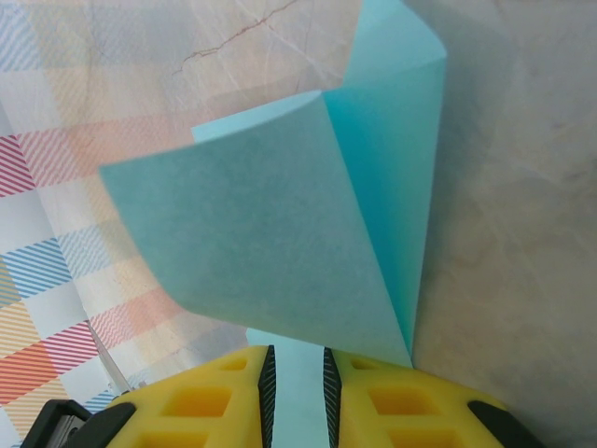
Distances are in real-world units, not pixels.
**Question:** Calculate the distance from the spot at pixel (360, 152) to the spot at pixel (146, 398).
**Answer:** Approx. 5.7 cm.

**Question:** i need the depth for the spot at pixel (146, 398)
**Answer:** Approx. 6.4 cm.

**Question:** How much distance separates the camera from the spot at pixel (308, 328)?
**Answer:** Approx. 7.4 cm.

**Question:** How much distance separates the camera from the spot at pixel (206, 49)?
**Answer:** Approx. 9.2 cm.

**Question:** Would you say the spot at pixel (388, 224) sits under 10 cm away from the camera? Answer yes or no.
**Answer:** Yes.

**Question:** The spot at pixel (360, 152) — depth?
**Answer:** Approx. 6.4 cm.

**Question:** Which would the camera see as farther away: the spot at pixel (63, 375) or the spot at pixel (322, 64)?
**Answer:** The spot at pixel (63, 375).

